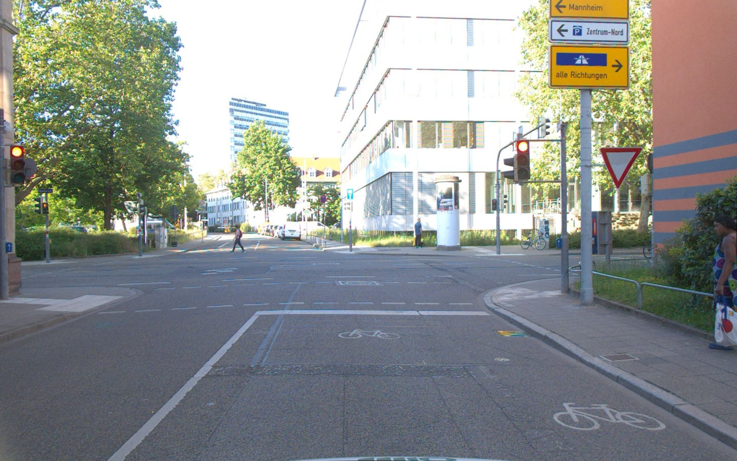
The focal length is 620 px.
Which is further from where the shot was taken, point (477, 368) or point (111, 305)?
point (111, 305)

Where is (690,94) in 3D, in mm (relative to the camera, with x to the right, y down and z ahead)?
(8029, -3197, 15744)

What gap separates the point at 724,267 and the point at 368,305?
657 centimetres

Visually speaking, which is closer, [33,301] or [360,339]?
[360,339]

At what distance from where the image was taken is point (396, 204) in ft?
155

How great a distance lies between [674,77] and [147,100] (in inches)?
982

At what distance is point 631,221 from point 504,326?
3745 cm

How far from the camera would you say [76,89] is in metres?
29.5

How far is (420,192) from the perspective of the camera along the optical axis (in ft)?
155

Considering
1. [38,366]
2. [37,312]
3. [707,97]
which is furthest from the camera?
[707,97]

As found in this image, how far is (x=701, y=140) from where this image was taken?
1538 centimetres

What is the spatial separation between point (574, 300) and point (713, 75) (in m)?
7.10

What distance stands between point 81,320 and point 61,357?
11.5 feet

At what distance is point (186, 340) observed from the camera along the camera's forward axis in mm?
8851

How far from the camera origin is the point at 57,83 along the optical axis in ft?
93.0

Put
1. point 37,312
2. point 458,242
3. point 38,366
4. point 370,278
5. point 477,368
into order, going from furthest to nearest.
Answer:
point 458,242 > point 370,278 > point 37,312 > point 38,366 > point 477,368

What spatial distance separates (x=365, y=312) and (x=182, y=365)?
463 cm

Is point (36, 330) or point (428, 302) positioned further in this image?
point (428, 302)

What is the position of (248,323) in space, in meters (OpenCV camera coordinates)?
(-2.04, 1.48, 10.02)

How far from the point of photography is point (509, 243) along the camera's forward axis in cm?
4046

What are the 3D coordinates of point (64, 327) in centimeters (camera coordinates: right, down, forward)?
(-531, 164, 1061)

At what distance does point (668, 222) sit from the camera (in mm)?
16780

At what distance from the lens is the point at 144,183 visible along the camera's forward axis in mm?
45791
